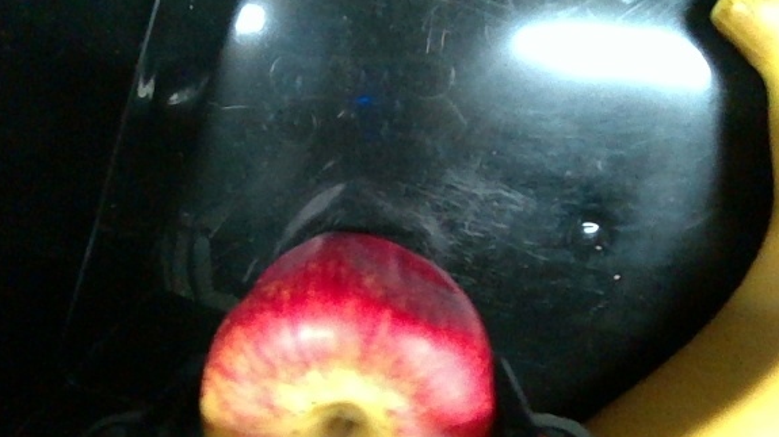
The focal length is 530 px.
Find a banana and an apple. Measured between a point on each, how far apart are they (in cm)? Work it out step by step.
Banana: at (726, 399), depth ≈ 14.7 cm
Apple: at (347, 398), depth ≈ 11.5 cm
Offset across the image ≈ 10.6 cm
Depth offset = 14.7 - 11.5 = 3.2 cm
Distance = sqrt(offset across the image^2 + depth offset^2) = sqrt(10.6^2 + 3.2^2) = 11.1 cm
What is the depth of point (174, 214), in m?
0.17
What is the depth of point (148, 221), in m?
0.17
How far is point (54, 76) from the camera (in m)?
0.13
